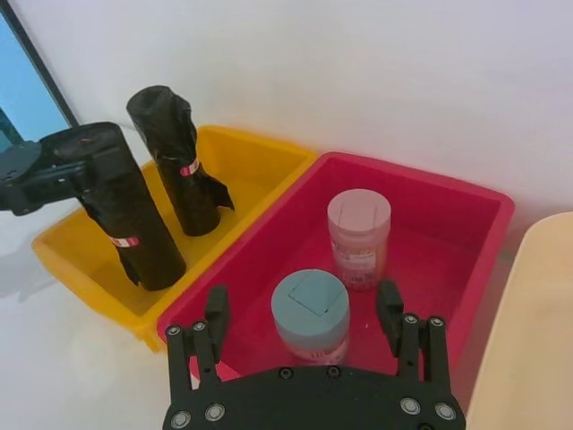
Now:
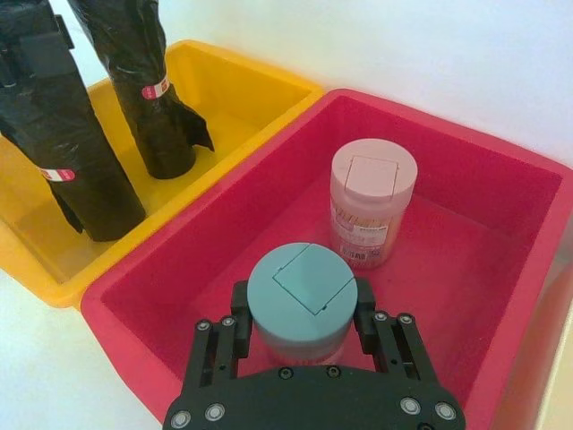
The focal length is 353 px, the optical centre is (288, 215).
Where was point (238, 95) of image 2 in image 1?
[250, 164]
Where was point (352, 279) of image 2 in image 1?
[344, 289]
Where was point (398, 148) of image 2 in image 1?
[377, 193]
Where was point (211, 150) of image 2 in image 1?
[232, 209]
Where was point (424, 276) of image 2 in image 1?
[412, 291]
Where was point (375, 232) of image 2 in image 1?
[366, 258]
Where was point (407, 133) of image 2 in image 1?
[385, 181]
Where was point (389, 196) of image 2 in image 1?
[371, 230]
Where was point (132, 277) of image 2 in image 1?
[189, 307]
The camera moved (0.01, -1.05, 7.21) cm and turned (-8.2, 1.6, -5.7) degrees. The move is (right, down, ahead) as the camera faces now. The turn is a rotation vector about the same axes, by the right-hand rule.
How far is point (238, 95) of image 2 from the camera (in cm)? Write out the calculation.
Same point in image 1: (250, 164)
Lens distortion: small
Without the rotation = (250, 164) rotated by (8.2, -1.6, 5.7) degrees = (247, 107)
Disparity in y = 107 - 95 = 12 px
Pixels from centre = 107 - 215 = -108 px
Depth = (focal length · move down - pixels from centre · move ahead) / disparity = (353 · (-1.05) - (-108) · 7.21) / 12 = (-370.65 - (-778.68)) / 12 = 408.03 / 12 = 34.0 cm
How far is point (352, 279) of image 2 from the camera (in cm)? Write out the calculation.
Same point in image 1: (344, 289)
Lens distortion: small
Without the rotation = (344, 289) rotated by (8.2, -1.6, 5.7) degrees = (328, 242)
Disparity in y = 242 - 279 = -37 px
Pixels from centre = 242 - 215 = 27 px
Depth = (focal length · move down - pixels from centre · move ahead) / disparity = (353 · (-1.05) - 27 · 7.21) / (-37) = (-370.65 - 194.67) / (-37) = -565.32 / (-37) = 15.3 cm
